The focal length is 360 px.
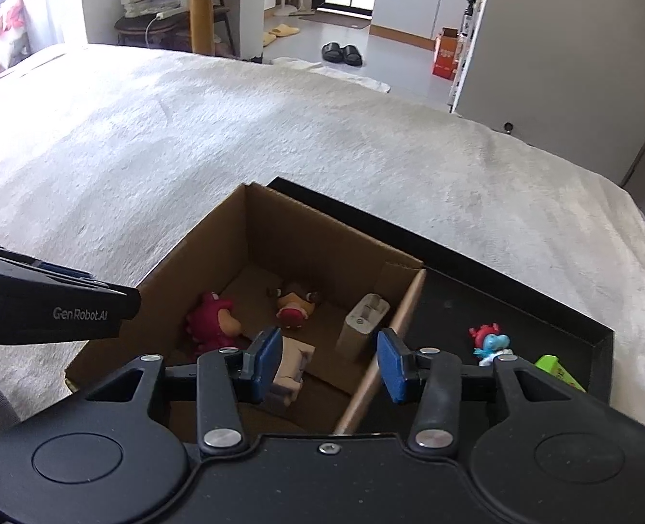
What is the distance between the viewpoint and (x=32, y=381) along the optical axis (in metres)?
0.23

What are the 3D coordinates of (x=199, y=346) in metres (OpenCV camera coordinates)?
(-0.091, 0.063, 0.252)

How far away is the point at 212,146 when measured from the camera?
1.511 ft

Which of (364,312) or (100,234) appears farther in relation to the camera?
(100,234)

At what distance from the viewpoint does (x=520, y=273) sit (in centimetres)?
36.4

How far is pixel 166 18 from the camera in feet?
3.57

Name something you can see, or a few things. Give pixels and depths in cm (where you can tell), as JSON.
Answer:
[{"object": "grey cabinet", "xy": [560, 27], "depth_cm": 90.9}, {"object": "green carton", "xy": [556, 369]}]

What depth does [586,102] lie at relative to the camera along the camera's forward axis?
1.06m

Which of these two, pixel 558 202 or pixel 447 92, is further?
pixel 447 92

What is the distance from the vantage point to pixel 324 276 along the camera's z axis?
0.28m

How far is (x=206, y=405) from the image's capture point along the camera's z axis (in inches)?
2.70

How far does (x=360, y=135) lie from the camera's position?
1.701 ft

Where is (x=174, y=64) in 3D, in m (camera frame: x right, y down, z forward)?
(-0.333, -0.435, 0.665)

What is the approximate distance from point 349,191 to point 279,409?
0.905ft

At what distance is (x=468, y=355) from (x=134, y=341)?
0.868 ft

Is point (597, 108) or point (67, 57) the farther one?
point (597, 108)

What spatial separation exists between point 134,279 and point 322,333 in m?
0.18

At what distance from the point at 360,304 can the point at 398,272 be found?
0.04 metres
